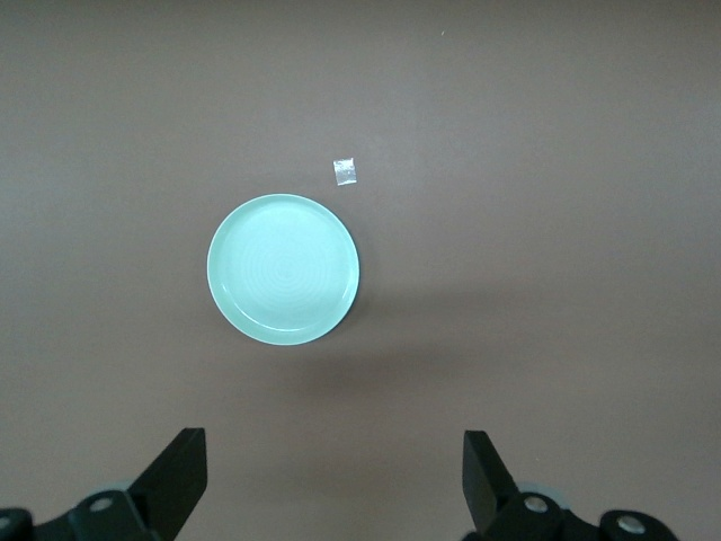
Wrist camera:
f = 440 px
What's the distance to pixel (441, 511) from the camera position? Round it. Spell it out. fifty-eight centimetres
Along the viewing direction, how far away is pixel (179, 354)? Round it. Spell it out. fifty-six centimetres
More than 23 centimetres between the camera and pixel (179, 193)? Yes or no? yes
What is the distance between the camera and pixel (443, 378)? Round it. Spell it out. fifty-six centimetres
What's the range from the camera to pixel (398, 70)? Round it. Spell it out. fifty-one centimetres
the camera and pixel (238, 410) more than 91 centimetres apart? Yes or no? no
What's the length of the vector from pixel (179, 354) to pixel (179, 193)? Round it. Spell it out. twenty centimetres
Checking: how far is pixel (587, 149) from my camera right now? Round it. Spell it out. fifty-two centimetres
